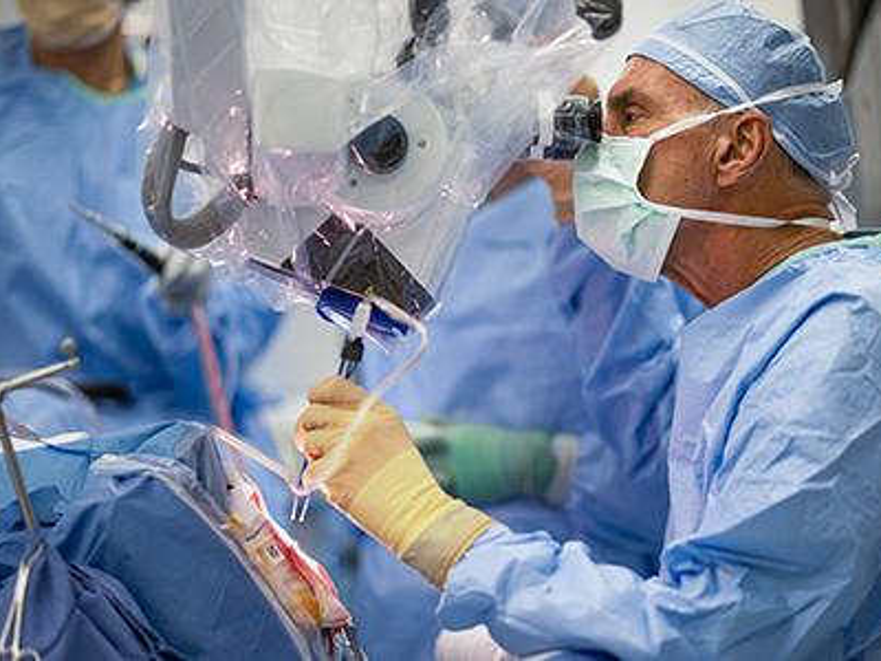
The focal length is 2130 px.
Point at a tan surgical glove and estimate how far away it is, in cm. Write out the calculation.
Position in the image: (384, 481)
Opposite edges: (309, 393), (457, 560)
Apparent size = √((457 − 309)² + (560 − 393)²) = 223 px
True size ≈ 17.0 cm
Distance = focal length × true size ÷ apparent size = 2130 × 17.0 ÷ 223 = 162.4 cm
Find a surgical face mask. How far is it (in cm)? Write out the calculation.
Position in the image: (642, 217)
Opposite edges: (575, 225), (840, 91)
Apparent size = √((840 − 575)² + (225 − 91)²) = 297 px
True size ≈ 24.2 cm
Distance = focal length × true size ÷ apparent size = 2130 × 24.2 ÷ 297 = 173.6 cm
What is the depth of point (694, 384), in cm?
173.1
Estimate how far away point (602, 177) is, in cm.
173.7
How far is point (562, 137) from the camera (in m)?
1.732
